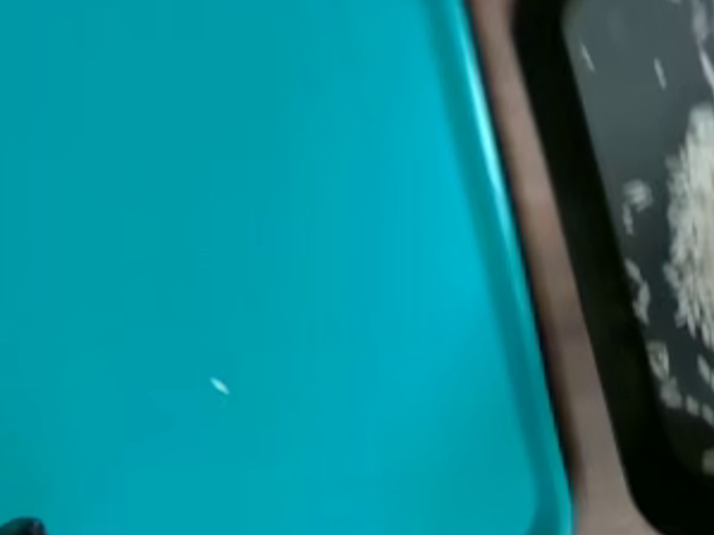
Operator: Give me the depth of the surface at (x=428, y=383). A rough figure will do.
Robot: About 283 millimetres.
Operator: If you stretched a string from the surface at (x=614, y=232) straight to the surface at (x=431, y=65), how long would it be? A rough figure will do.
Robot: About 84 millimetres.
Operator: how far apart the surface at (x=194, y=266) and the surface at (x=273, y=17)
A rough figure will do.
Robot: About 101 millimetres.
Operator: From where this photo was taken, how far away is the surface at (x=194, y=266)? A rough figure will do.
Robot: About 315 millimetres.
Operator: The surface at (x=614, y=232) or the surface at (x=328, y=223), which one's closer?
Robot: The surface at (x=614, y=232).
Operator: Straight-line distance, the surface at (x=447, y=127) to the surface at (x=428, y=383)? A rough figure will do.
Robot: About 92 millimetres.
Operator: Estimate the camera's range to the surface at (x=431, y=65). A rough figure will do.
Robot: About 264 millimetres.
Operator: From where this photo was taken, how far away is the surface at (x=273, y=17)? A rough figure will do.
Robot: About 284 millimetres.
